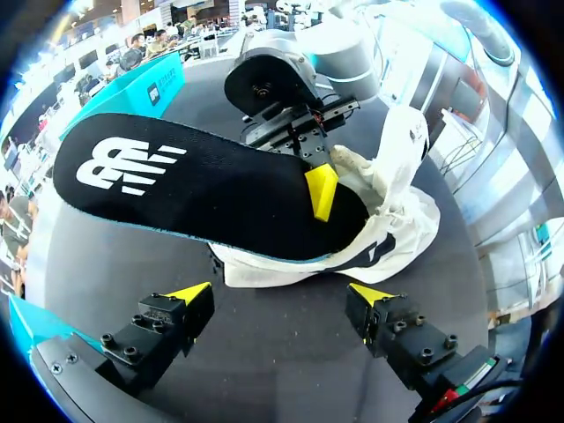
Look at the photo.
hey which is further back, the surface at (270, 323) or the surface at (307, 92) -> the surface at (270, 323)
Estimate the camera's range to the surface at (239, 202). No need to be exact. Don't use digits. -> ninety-eight millimetres
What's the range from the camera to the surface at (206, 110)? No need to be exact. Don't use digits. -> three hundred sixty millimetres
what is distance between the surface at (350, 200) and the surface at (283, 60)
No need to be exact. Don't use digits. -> one hundred thirty-five millimetres
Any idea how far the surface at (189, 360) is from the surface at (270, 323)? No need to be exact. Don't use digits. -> one hundred seven millimetres
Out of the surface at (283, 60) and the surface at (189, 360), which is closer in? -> the surface at (283, 60)
